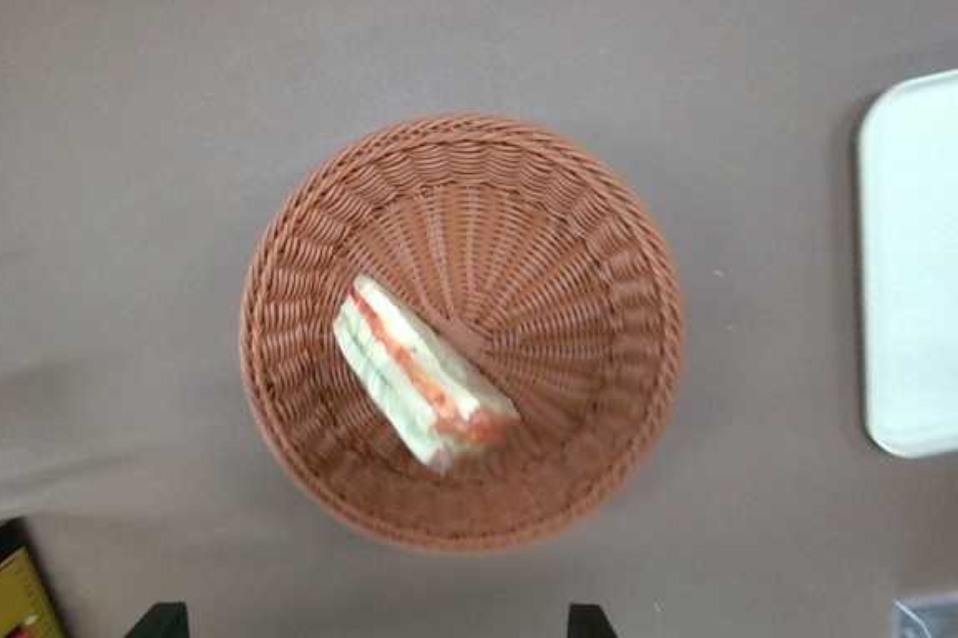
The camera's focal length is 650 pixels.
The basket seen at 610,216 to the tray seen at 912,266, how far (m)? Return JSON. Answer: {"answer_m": 0.232}
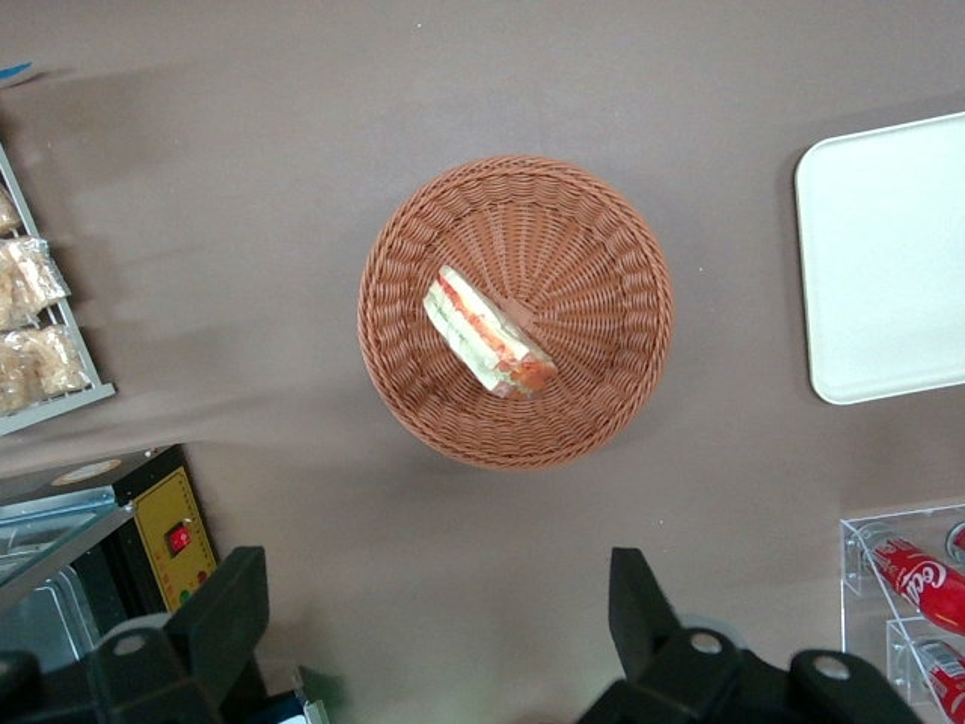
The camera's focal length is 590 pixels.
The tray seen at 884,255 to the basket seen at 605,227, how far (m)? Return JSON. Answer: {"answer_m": 0.285}
